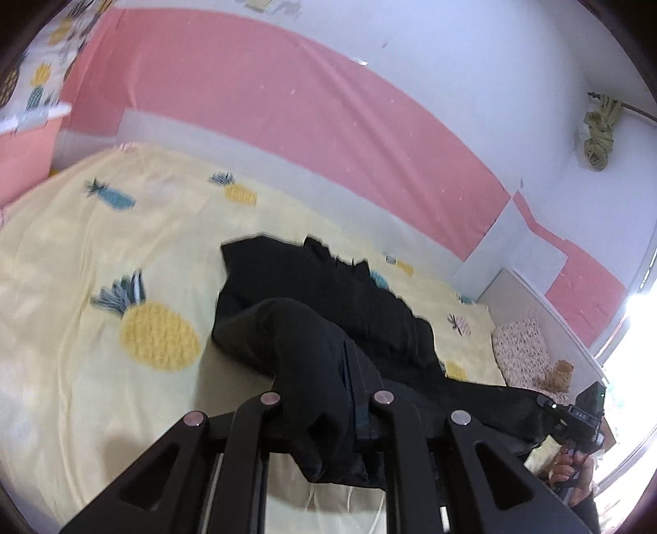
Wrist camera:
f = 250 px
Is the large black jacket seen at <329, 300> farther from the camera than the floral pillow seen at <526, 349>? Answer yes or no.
no
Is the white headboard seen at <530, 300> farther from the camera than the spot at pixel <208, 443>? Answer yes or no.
yes
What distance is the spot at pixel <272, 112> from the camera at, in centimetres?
69.0 cm
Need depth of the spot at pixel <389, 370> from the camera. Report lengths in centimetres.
44.4 cm
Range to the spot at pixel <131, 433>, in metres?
0.159 m
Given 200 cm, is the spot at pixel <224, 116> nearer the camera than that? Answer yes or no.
yes
